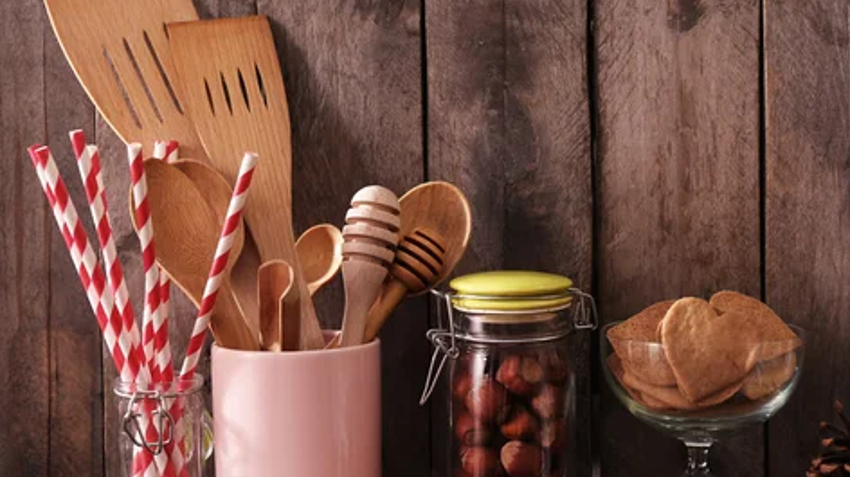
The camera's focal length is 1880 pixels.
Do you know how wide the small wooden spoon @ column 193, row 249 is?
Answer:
~1.8 in
